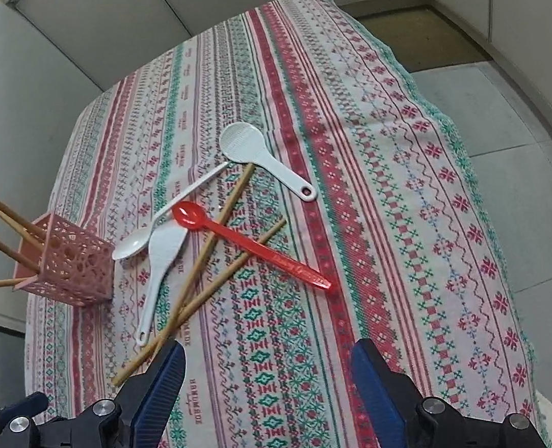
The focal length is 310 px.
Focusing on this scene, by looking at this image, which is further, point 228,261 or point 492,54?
point 492,54

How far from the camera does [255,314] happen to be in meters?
0.253

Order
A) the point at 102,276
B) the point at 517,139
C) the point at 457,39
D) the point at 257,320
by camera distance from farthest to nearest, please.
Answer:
the point at 457,39 → the point at 517,139 → the point at 102,276 → the point at 257,320

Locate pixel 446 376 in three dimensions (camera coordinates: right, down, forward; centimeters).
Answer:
(12.3, 10.4, 18.0)

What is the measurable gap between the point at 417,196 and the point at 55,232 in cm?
34.1

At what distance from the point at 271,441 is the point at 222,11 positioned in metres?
1.103

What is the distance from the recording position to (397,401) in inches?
2.91

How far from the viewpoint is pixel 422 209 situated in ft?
0.783

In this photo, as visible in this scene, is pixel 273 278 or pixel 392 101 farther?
pixel 392 101

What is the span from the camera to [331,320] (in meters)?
0.229

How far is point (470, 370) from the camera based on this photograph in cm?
17.5

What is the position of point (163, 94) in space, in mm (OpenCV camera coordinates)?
(-189, -227, 484)

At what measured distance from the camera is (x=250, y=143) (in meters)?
0.332

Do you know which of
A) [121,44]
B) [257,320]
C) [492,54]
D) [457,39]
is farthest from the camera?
[121,44]

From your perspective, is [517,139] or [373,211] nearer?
[373,211]

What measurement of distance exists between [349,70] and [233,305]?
0.991 ft

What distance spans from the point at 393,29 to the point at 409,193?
931 mm

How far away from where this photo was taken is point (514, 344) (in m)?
0.170

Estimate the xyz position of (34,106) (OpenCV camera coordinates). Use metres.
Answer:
(-0.701, -0.379, 0.680)

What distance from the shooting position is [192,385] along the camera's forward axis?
24.3 cm

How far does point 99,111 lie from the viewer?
1.867 feet

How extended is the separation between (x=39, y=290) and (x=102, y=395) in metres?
0.135

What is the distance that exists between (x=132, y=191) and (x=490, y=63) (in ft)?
3.188
